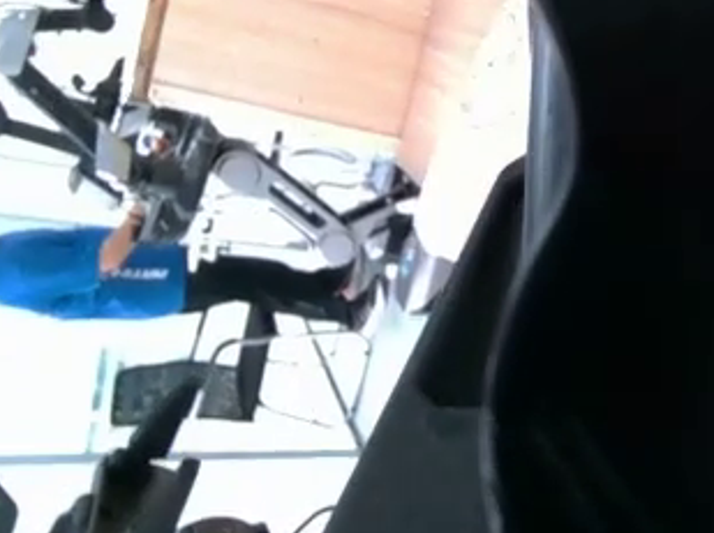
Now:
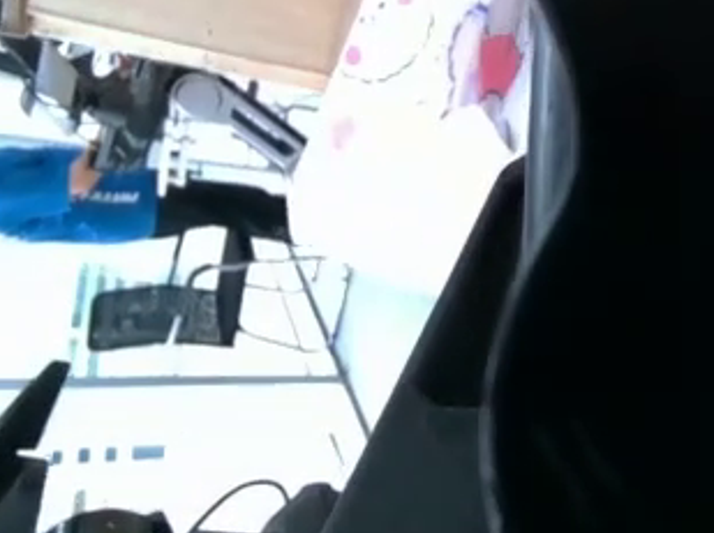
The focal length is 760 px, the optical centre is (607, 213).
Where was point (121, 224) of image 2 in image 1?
[151, 300]
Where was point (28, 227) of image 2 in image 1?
[61, 304]
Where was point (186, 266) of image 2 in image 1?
[209, 342]
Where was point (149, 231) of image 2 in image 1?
[177, 306]
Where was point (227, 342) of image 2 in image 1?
[247, 417]
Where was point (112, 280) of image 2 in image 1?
[134, 357]
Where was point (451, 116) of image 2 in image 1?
hidden
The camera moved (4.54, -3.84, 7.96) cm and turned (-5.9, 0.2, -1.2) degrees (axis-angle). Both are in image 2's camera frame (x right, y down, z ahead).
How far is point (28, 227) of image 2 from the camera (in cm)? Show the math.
In image 1: (61, 304)
Lens distortion: too large to triangulate
Depth ≈ 278.7 cm
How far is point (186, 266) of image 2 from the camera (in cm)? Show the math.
In image 1: (209, 342)
Lens distortion: small
Corrected for the turn = (209, 342) rotated by (5.9, -0.2, 1.2) degrees = (208, 254)
Shift in x = 208 − 186 = 22 px
Pixels from centre = 208 − 607 = -399 px
Depth = (focal length × move right − pixels from centre × move ahead) ÷ shift = (760 × 4.54 − (-399) × 7.96) ÷ 22 = (3450.4 − (-3176.04)) ÷ 22 = 6626.44 ÷ 22 = 301.2 cm
